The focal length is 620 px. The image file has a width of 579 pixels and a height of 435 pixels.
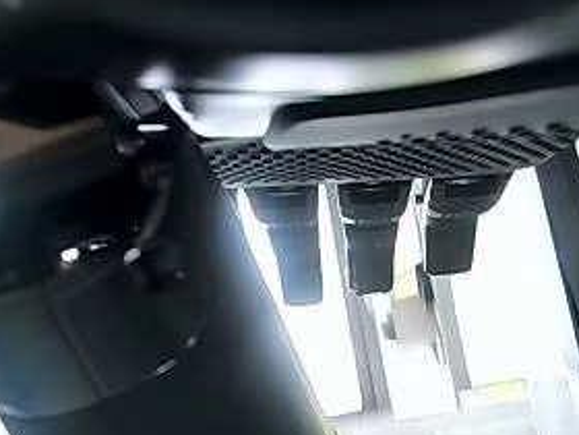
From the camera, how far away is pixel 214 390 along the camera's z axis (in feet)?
0.209

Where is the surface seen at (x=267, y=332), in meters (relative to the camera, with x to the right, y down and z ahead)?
(-0.002, 0.013, 0.067)

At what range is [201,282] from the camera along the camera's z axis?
0.062m

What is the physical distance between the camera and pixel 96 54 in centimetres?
5.4

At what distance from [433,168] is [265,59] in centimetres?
4.1

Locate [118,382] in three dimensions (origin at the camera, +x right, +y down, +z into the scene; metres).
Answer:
(-0.018, 0.017, 0.062)

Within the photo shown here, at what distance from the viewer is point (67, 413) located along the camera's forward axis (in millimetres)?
63

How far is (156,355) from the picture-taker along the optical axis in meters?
0.062

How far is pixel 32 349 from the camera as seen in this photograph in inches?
2.36

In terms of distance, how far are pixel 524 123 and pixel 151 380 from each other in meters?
0.047

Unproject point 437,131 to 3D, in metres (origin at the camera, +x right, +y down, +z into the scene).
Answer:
(0.015, -0.008, 0.067)

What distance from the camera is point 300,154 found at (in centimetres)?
8.2

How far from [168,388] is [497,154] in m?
0.049

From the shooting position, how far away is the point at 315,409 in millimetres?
73

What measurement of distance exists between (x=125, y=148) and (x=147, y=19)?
13 mm

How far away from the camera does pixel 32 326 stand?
0.194 ft

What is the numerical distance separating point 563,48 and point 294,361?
0.133 feet

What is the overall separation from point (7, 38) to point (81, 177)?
0.013m
